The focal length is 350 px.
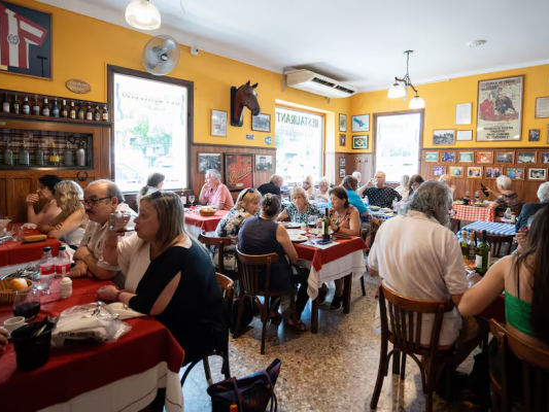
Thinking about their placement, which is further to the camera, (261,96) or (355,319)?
(261,96)

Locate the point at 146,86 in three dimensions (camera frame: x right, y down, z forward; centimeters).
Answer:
(-200, -189, 553)

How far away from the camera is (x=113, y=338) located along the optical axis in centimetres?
139

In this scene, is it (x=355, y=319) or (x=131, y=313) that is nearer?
(x=131, y=313)

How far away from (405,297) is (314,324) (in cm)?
142

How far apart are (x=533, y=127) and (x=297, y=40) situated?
5.14m

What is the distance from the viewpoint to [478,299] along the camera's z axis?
170 cm

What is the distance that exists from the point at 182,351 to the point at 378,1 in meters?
4.71

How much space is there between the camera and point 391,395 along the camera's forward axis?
7.85 feet

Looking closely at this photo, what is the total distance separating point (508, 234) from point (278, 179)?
3.91 metres

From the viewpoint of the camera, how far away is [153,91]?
563 centimetres

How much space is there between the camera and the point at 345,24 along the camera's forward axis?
5.17 meters

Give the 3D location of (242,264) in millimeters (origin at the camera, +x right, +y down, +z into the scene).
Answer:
(-277, 509, 3053)

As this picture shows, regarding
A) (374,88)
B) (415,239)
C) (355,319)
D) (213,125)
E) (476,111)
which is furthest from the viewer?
(374,88)

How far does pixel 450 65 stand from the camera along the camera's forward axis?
7.12 m

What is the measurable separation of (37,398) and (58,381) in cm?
7

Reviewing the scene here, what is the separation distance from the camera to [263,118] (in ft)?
24.0

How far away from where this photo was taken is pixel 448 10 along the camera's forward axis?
4.62 meters

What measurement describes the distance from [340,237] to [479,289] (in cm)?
196

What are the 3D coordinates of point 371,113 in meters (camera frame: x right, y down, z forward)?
(2.62, -2.49, 9.33)

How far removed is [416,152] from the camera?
28.5 feet

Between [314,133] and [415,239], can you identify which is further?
[314,133]

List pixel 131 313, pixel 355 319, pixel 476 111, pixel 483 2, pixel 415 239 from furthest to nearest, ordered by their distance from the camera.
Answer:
1. pixel 476 111
2. pixel 483 2
3. pixel 355 319
4. pixel 415 239
5. pixel 131 313
